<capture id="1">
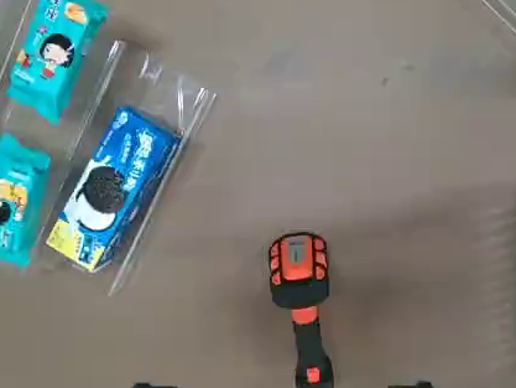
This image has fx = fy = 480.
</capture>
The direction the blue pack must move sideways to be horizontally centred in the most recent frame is right.
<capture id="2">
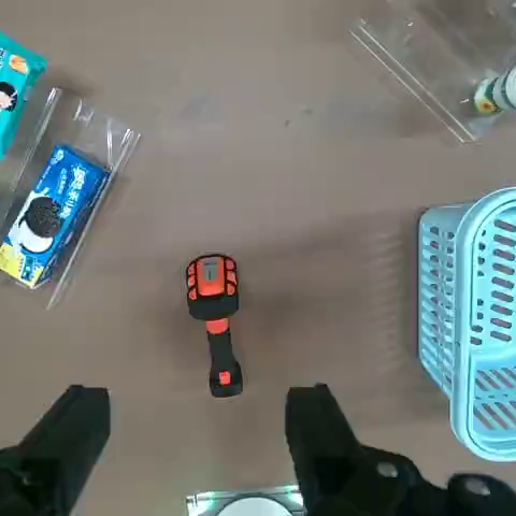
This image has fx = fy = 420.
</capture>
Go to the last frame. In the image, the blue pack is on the left.
